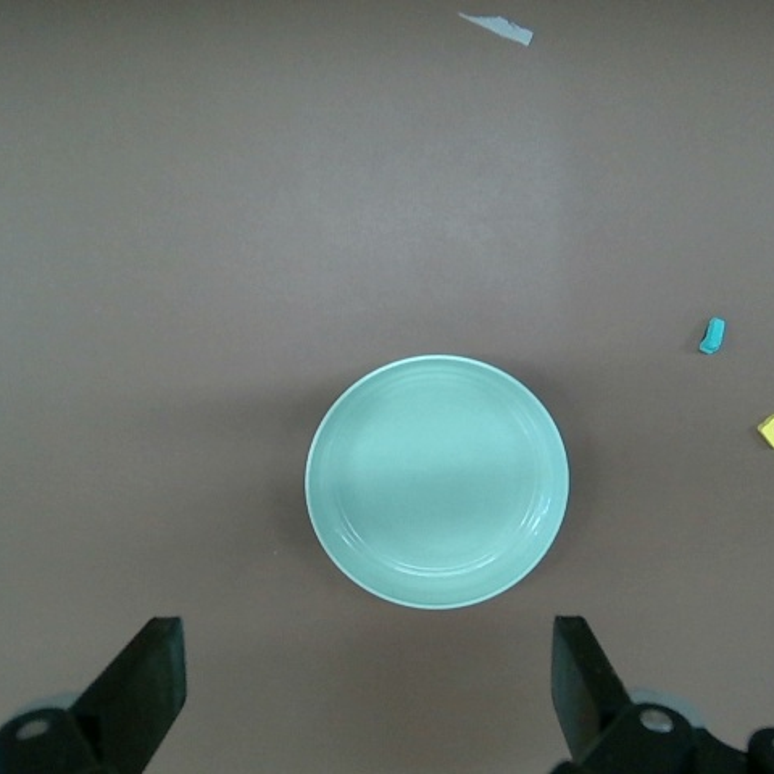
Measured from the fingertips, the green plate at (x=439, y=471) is 32.3 cm away.
